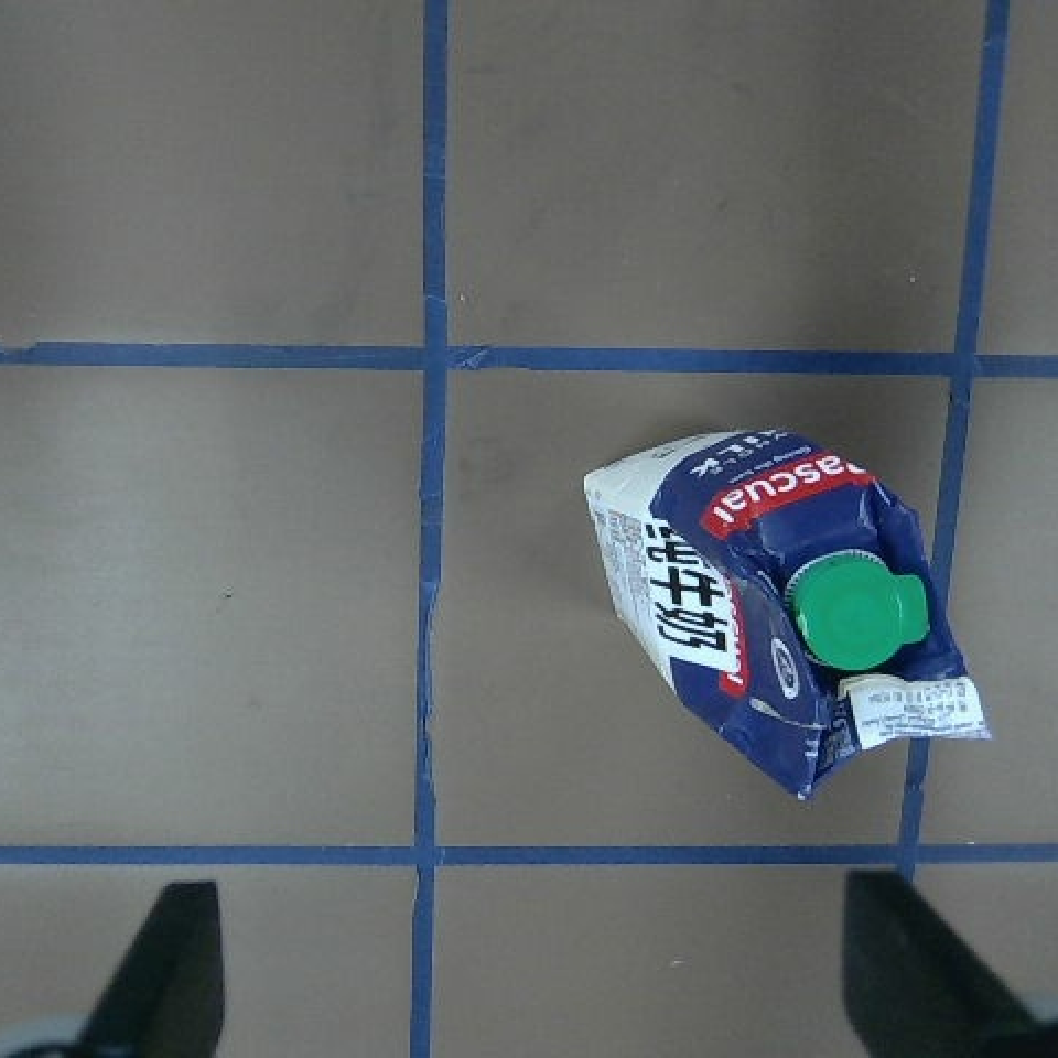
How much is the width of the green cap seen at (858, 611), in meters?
Maybe 0.03 meters.
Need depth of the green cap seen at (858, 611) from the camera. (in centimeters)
The depth is 28 centimeters.
